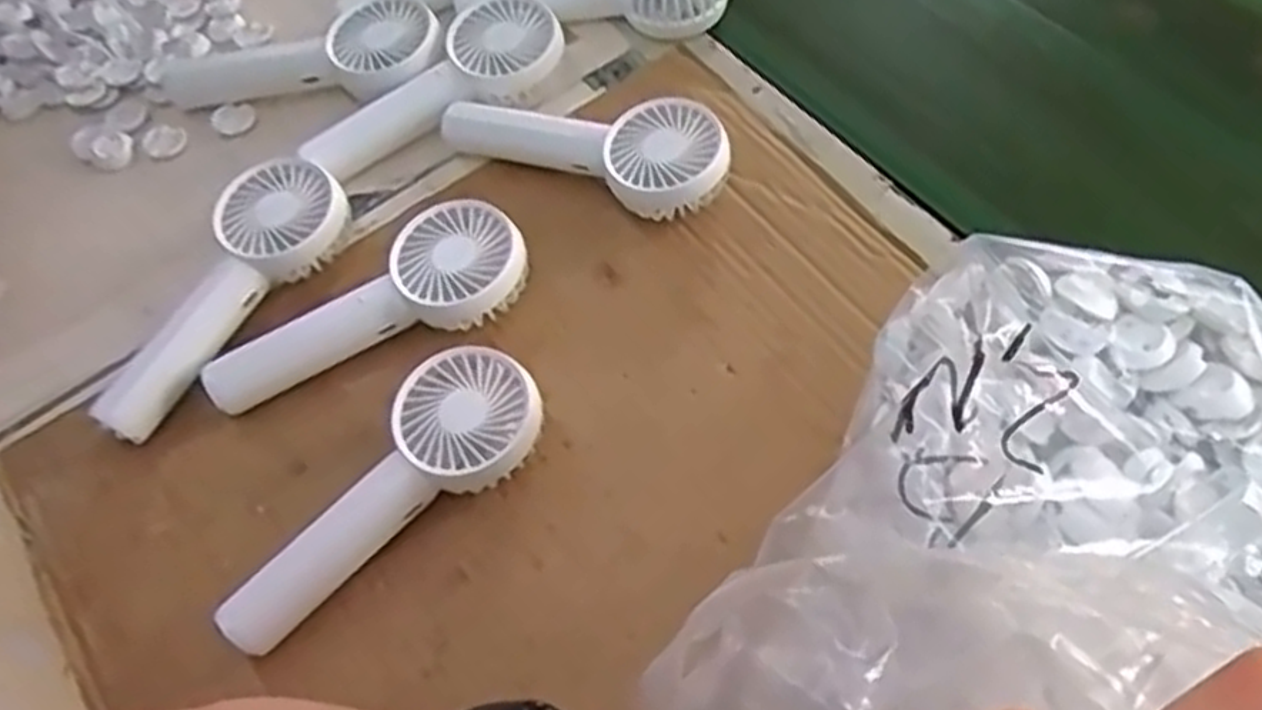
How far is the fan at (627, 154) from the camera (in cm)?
49.1
